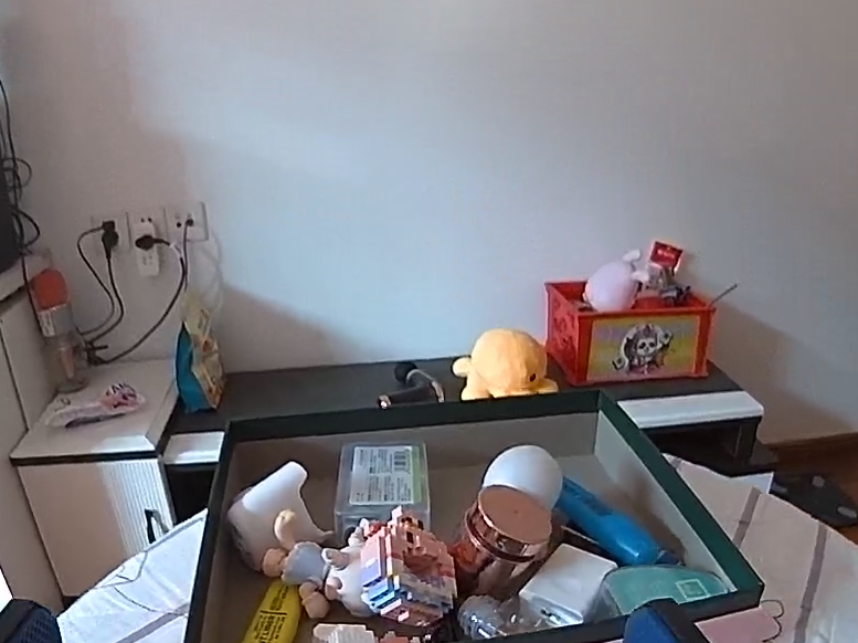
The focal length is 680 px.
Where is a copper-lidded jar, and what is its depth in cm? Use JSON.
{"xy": [507, 530], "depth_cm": 33.0}
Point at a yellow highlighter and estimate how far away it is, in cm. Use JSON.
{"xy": [274, 625], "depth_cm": 34.4}
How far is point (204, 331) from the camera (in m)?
1.330
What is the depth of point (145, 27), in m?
1.186
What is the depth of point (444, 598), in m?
0.327
